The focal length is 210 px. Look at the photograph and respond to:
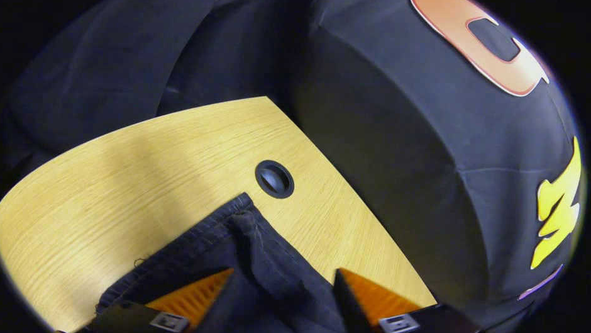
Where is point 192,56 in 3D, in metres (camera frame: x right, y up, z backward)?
(-0.201, 0.259, -0.308)

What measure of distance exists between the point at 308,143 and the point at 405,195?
0.188 metres

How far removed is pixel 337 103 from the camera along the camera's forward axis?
27.9 centimetres

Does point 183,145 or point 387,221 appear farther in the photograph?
point 387,221

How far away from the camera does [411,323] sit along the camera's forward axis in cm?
4.9

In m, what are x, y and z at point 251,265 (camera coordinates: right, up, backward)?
(-0.035, -0.086, -0.135)

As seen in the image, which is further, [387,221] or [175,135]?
[387,221]

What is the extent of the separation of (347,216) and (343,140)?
0.434 ft

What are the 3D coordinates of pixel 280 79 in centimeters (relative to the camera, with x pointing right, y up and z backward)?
(-2.5, 16.8, -30.8)

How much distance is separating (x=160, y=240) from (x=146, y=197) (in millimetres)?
39

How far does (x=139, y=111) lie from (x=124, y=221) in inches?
15.11

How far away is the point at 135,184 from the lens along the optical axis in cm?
12.0

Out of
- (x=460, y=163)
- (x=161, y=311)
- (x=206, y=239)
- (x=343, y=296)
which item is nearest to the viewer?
(x=161, y=311)

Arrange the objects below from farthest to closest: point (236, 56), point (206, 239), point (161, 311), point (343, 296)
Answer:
1. point (236, 56)
2. point (206, 239)
3. point (343, 296)
4. point (161, 311)

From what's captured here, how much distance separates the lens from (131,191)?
115 mm

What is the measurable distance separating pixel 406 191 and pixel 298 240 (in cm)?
20.4

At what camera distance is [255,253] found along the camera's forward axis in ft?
0.466

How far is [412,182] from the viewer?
0.274 metres

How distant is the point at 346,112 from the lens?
0.280 metres

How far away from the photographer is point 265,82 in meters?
0.325

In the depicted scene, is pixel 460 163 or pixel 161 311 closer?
pixel 161 311

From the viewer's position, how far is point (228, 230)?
0.478ft

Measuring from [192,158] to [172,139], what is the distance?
0.104 ft
